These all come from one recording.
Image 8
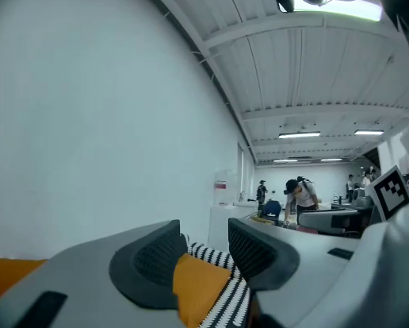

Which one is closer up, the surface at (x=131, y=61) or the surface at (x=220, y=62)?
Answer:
The surface at (x=131, y=61)
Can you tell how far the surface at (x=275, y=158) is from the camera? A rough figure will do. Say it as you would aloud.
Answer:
Four hundred twenty-three centimetres
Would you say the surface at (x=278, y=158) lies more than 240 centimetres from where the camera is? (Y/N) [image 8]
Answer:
Y
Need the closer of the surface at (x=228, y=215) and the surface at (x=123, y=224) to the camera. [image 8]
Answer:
The surface at (x=123, y=224)
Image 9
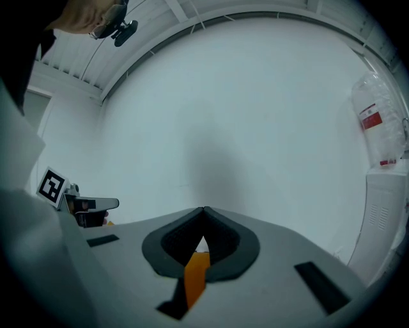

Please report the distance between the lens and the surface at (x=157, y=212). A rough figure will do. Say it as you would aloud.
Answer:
Fifty-one centimetres
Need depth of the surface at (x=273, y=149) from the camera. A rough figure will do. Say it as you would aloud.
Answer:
Thirty-four centimetres
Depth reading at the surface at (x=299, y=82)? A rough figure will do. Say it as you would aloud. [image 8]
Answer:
One hundred forty-seven centimetres
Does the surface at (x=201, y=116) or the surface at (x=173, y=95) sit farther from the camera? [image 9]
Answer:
The surface at (x=173, y=95)
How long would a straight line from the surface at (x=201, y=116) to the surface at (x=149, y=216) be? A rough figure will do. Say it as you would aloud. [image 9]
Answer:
Sixty-eight centimetres
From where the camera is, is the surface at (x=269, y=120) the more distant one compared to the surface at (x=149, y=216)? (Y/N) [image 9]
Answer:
N
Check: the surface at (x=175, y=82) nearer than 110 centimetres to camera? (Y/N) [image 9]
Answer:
Y
